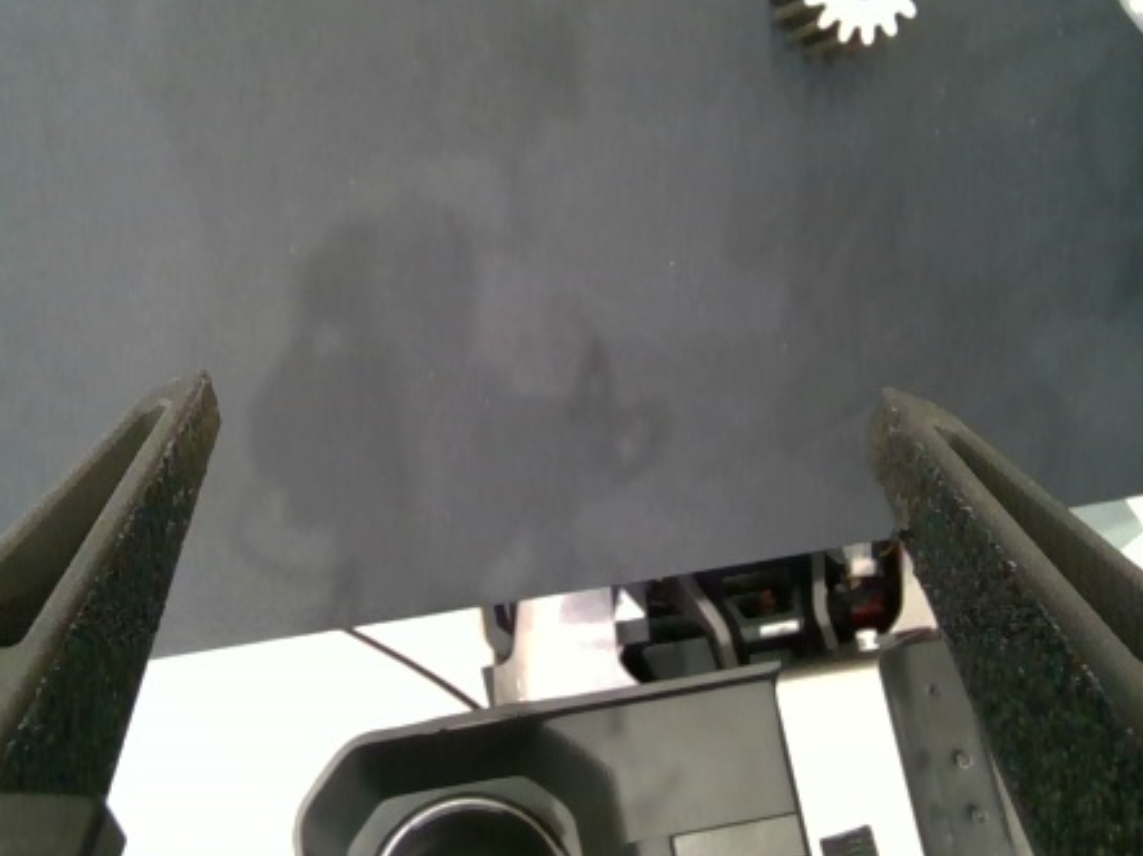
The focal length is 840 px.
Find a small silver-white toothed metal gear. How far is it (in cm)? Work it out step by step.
Pixel: (839, 6)
Opposite edges: (774, 10), (914, 10)
Size in pixels = 914 - 774 = 140 px
Physical size: about 4.3 cm
Distance = focal length * physical size / size in pixels = 840 * 4.3 / 140 = 25.8 cm
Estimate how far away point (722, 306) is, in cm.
31.0
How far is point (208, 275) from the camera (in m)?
0.291
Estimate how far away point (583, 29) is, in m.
0.282
